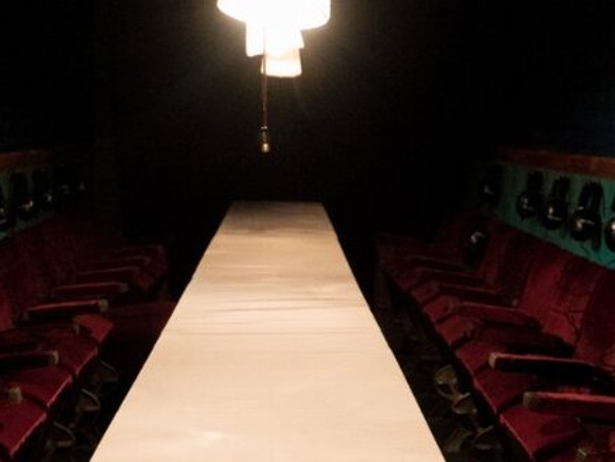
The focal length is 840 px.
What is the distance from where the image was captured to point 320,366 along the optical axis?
2.40m

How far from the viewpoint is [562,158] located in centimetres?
548

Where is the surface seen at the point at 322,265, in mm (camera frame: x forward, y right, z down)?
(4359, 79, 179)

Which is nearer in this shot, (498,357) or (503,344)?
(498,357)

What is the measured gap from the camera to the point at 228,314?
3.11 meters

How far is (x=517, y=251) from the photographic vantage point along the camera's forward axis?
5452 millimetres

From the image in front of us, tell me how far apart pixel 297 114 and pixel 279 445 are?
22.2 ft

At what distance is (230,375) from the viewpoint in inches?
91.2

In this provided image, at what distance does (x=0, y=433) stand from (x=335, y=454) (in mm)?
1602

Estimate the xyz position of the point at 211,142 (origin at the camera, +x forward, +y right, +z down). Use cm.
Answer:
(835, -95, -87)

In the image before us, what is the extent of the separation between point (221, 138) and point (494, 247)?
3417mm

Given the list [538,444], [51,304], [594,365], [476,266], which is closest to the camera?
[538,444]

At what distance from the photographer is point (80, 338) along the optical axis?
4.09 metres

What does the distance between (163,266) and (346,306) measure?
11.8 feet

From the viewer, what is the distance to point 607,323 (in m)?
3.67

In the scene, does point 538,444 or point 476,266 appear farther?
point 476,266

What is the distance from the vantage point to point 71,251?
6.12 m

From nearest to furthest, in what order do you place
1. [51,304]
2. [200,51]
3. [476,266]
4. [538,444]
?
[538,444]
[51,304]
[476,266]
[200,51]

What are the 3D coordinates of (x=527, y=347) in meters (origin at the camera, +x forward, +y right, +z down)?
(3.84, 1.00, 0.53)

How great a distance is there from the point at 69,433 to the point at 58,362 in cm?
71

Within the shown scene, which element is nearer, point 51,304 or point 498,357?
point 498,357

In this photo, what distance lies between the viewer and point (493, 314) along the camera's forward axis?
4.53m

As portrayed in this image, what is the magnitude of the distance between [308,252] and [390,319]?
8.66ft
